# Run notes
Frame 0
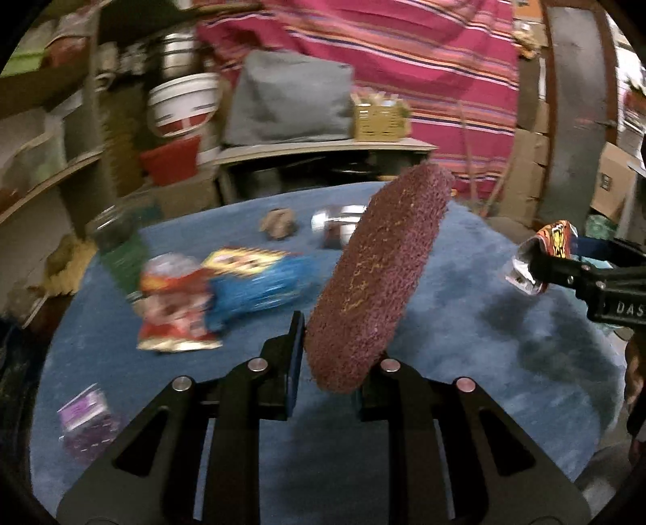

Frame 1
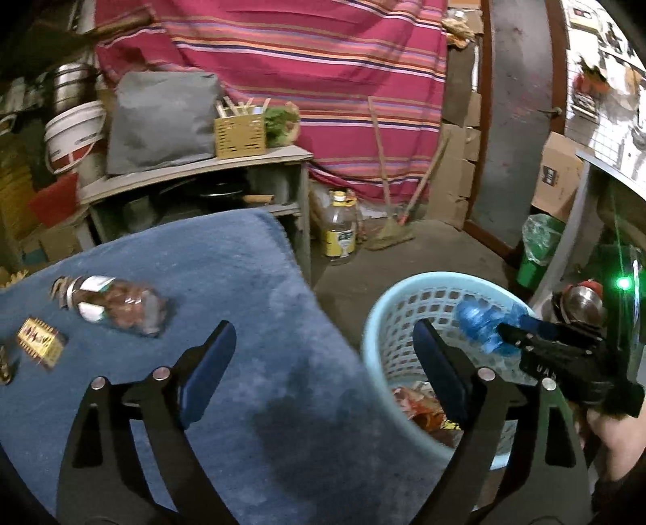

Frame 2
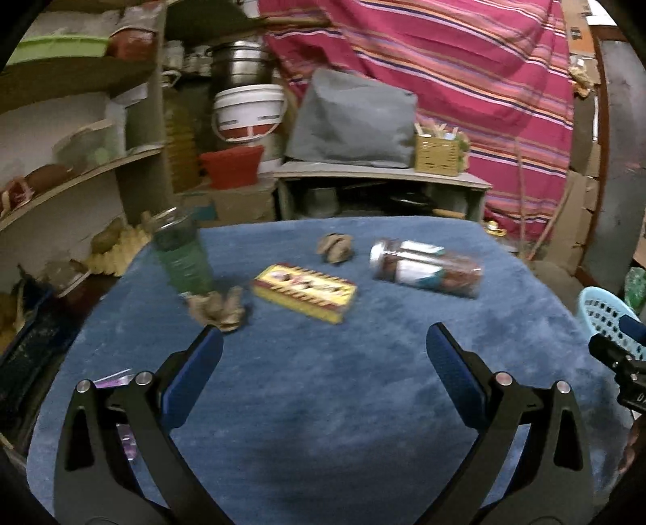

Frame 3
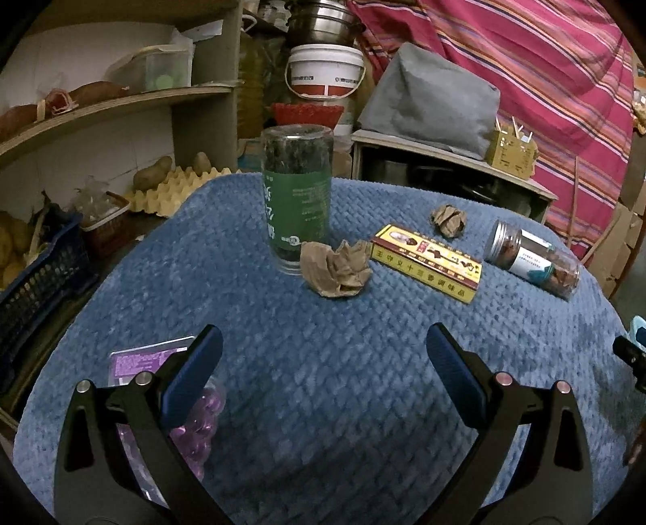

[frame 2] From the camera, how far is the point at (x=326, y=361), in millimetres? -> approximately 225 millimeters
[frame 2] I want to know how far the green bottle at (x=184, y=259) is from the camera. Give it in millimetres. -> approximately 232 millimeters
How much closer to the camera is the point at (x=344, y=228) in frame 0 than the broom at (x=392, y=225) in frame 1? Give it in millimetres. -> 1055 millimeters
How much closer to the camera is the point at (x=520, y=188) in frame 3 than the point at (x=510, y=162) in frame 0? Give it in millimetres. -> 593 millimeters
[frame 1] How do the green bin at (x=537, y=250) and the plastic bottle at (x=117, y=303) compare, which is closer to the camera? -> the plastic bottle
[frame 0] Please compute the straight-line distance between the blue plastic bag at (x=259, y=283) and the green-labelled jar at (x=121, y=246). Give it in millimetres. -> approximately 146 millimeters
